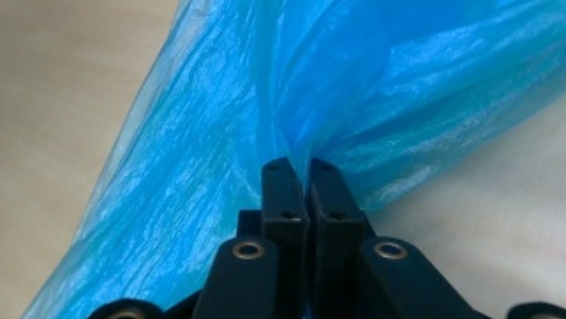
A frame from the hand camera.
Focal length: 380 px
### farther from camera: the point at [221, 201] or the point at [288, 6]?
The point at [288, 6] is farther.

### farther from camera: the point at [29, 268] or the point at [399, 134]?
The point at [29, 268] is farther.

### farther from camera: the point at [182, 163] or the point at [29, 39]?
The point at [29, 39] is farther.

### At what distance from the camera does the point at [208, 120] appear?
It's about 156 mm away.

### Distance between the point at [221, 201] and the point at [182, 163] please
29 mm or so.

